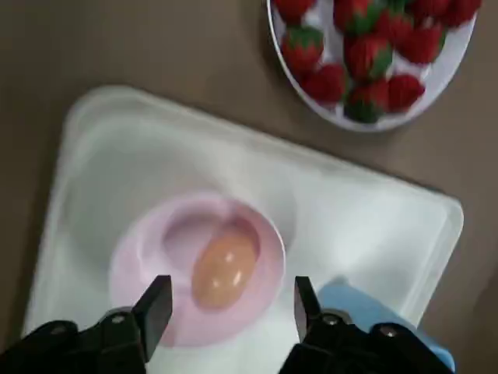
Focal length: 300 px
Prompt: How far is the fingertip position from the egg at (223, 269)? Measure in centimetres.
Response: roughly 5.5 cm

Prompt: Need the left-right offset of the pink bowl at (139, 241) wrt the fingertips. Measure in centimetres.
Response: left 6.7 cm

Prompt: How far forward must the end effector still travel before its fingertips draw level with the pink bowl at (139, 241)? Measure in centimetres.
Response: roughly 4.6 cm

